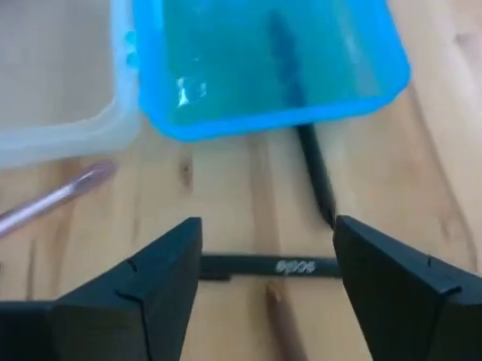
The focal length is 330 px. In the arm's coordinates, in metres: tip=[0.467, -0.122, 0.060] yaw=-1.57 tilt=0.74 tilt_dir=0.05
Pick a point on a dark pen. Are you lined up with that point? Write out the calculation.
Dark pen: pixel (271, 265)
Going straight down, the gripper lands at: (271, 260)
Gap right in the image ≈ 0.000 m
Gap up in the image ≈ -0.003 m
Image right, in the arm's axes = (cos(yaw), sin(yaw)) = (cos(-1.57), sin(-1.57)) = (0.001, -1.000)
Image up, in the arm's axes = (-sin(yaw), cos(yaw)) = (1.000, 0.001)
Move = gap right · image right + gap up · image up = 0.000 · (0.001, -1.000) + (-0.003) · (1.000, 0.001) = (-0.003, 0.000) m
Goal = tip + move = (0.467, -0.122) + (-0.003, 0.000) = (0.464, -0.122) m
Distance to move = √((-0.003)² + 0.000²) = 0.003 m
Lined up (within 0.02 m)? 0.003 < 0.02, so yes
